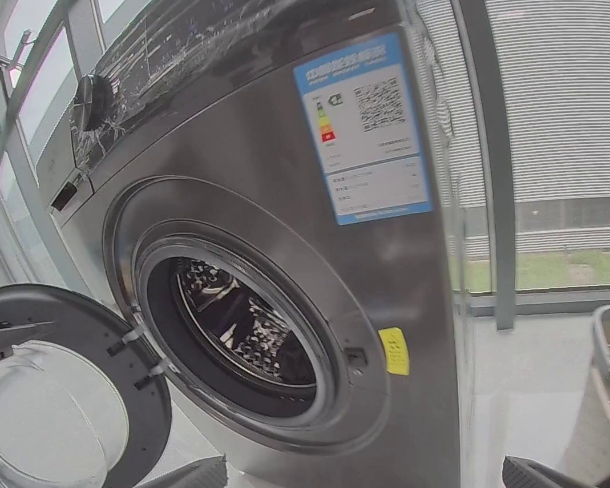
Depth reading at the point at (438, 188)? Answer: 177 mm
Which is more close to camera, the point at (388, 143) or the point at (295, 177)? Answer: The point at (388, 143)
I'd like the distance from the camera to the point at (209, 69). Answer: 207 mm
